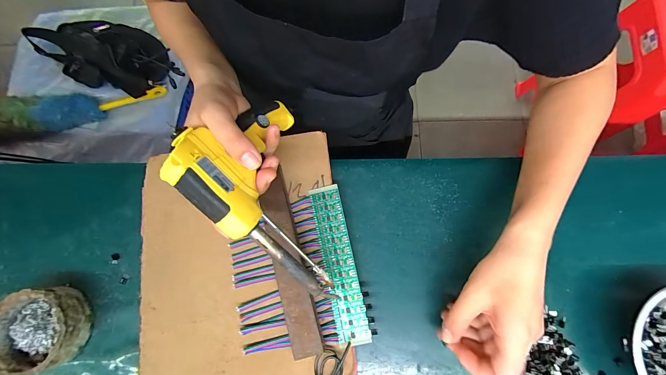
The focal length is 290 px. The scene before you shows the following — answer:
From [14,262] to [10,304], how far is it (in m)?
0.070

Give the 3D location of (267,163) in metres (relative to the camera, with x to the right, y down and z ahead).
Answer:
(-0.059, -0.021, 0.262)

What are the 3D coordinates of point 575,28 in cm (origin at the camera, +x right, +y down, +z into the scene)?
(22.3, -14.6, 27.0)

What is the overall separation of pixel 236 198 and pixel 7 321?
31.7 centimetres

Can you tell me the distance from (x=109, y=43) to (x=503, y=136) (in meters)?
1.292

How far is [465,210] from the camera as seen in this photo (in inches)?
13.35

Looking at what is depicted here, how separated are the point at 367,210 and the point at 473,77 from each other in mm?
1169

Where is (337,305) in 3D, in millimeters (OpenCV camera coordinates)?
(4, 122, 303)

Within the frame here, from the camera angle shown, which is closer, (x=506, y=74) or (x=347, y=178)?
(x=347, y=178)

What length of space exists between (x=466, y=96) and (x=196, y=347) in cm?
125.6

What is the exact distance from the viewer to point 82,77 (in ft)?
2.597

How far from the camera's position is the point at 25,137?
2.445 feet

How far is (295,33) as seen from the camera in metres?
0.244

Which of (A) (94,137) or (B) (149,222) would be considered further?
(A) (94,137)

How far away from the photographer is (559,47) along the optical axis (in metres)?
0.286

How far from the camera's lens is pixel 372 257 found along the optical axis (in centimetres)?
32.9

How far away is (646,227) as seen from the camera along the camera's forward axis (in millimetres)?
332

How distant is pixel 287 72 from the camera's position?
311 millimetres

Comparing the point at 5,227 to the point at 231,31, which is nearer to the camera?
the point at 231,31

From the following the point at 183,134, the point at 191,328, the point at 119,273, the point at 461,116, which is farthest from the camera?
the point at 461,116

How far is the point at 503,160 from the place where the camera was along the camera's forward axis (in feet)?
1.131

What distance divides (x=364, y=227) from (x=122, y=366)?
0.304 m

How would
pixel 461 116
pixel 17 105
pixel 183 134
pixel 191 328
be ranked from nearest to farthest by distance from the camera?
pixel 183 134 → pixel 191 328 → pixel 17 105 → pixel 461 116
